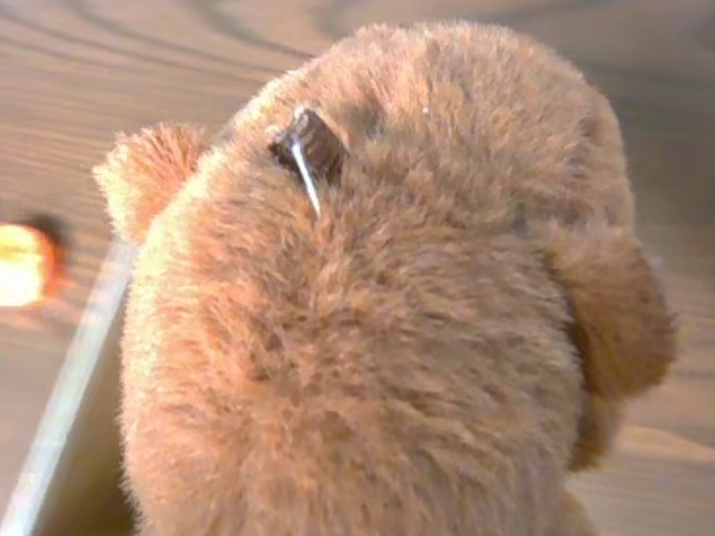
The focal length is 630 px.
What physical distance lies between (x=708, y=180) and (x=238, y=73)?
0.989 feet

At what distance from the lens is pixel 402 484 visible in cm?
7.8

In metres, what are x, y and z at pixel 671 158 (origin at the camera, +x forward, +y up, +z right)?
(0.374, 0.064, 0.184)

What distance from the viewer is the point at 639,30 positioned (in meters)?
0.39

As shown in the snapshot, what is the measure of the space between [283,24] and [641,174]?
0.825 ft

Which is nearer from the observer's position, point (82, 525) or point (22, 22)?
point (82, 525)

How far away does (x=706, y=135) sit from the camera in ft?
1.23

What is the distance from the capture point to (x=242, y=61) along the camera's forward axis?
1.421ft

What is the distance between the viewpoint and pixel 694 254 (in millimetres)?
359

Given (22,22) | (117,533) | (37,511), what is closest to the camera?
(37,511)

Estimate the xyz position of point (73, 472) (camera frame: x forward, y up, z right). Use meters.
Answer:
(0.302, -0.100, -0.139)

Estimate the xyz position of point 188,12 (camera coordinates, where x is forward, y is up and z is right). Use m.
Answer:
(0.449, 0.179, -0.119)

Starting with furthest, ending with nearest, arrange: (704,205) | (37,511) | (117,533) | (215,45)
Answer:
(215,45)
(704,205)
(117,533)
(37,511)

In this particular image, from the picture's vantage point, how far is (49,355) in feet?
1.34

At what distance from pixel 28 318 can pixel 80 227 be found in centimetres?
7.0

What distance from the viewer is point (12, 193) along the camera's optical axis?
0.44 metres

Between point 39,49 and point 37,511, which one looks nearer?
point 37,511

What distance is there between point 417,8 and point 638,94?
0.15 m

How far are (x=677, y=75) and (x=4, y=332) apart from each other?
45.7 centimetres

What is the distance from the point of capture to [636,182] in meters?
0.37

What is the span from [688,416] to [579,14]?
251 mm

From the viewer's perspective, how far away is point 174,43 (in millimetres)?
445

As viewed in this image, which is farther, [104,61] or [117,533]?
[104,61]
